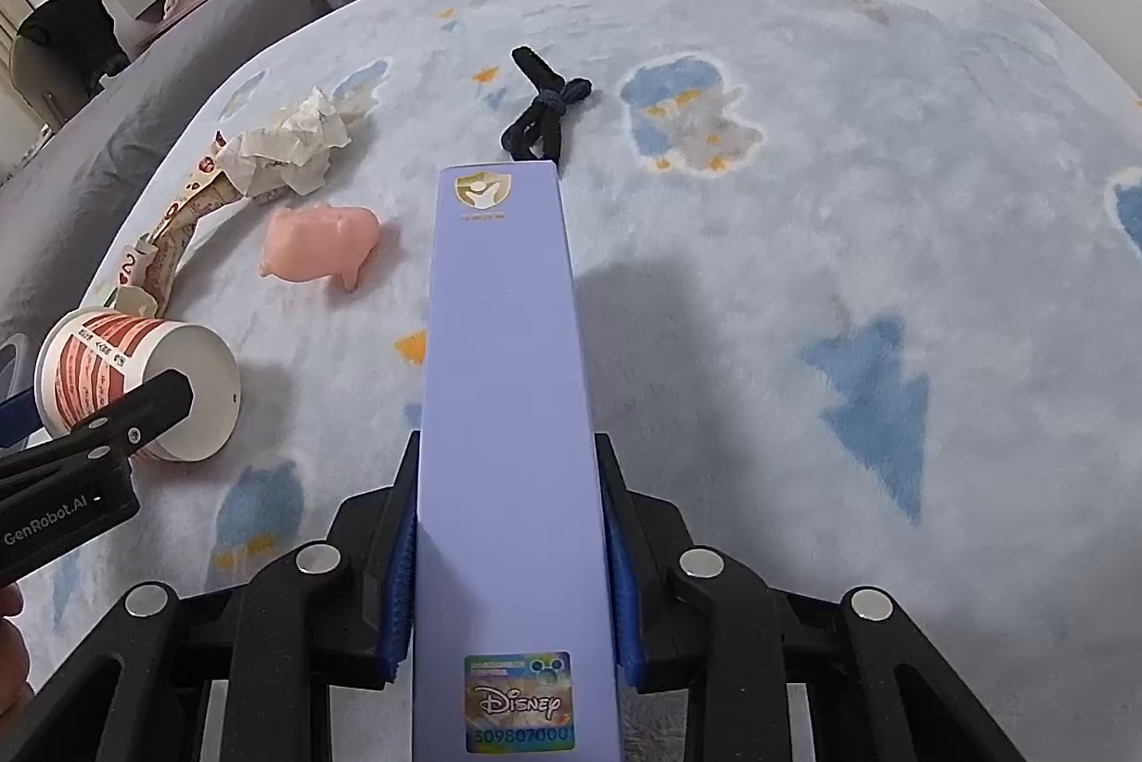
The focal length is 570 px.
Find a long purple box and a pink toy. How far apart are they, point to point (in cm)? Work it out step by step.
Long purple box: at (517, 739), depth ≈ 6.8 cm
Pink toy: at (316, 240), depth ≈ 21.3 cm
Gap across the image ≈ 12.1 cm
Depth gap = 21.3 - 6.8 = 14.5 cm
Straight-line distance = √(gap across the image² + depth gap²) = √(12.1² + 14.5²) = 18.9 cm
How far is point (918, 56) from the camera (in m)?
0.182
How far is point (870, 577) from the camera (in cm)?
10.2
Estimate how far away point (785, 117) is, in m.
0.191
